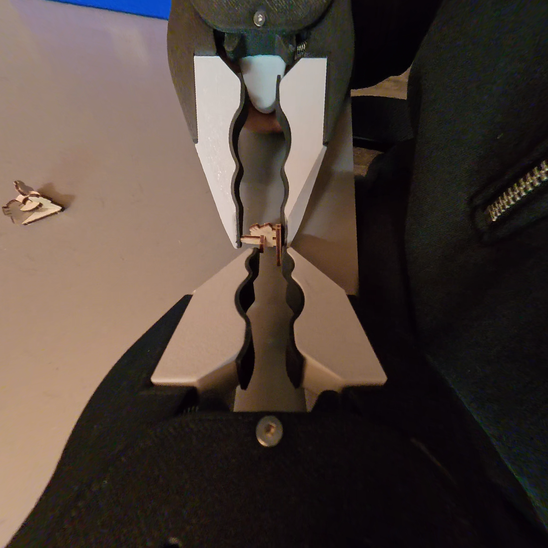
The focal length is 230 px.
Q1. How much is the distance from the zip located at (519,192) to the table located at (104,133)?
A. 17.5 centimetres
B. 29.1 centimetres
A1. B

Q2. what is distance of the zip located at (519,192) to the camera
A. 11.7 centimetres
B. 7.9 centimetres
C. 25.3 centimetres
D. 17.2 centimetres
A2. B

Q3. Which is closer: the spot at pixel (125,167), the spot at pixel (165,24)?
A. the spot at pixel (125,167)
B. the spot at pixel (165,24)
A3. A

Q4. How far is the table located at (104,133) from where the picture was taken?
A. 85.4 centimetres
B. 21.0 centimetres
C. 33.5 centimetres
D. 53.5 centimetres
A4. B

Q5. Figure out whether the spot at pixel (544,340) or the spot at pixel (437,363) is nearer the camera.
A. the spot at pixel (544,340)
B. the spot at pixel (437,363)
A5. A

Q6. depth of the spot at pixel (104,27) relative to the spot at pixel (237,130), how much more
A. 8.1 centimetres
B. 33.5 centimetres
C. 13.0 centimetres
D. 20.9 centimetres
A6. C

